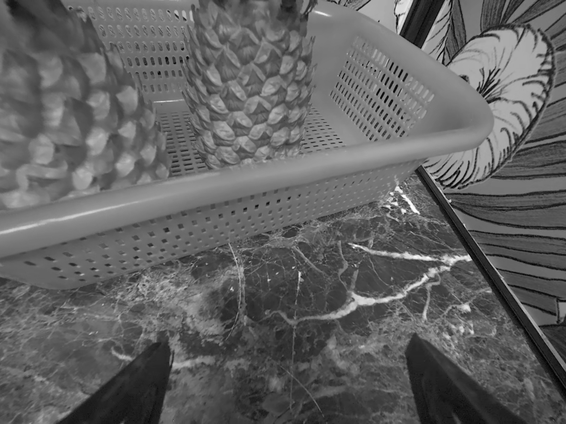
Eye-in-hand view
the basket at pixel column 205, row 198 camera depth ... 9.5 cm.
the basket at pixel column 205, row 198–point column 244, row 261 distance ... 10.1 cm.
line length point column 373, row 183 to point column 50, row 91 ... 17.8 cm.
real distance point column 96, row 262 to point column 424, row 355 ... 15.8 cm.
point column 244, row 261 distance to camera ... 18.7 cm.
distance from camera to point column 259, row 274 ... 18.2 cm.
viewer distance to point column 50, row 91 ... 9.2 cm.
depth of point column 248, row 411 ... 13.3 cm.
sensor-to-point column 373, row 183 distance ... 17.6 cm.
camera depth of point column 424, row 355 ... 8.0 cm.
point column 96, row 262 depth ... 12.8 cm.
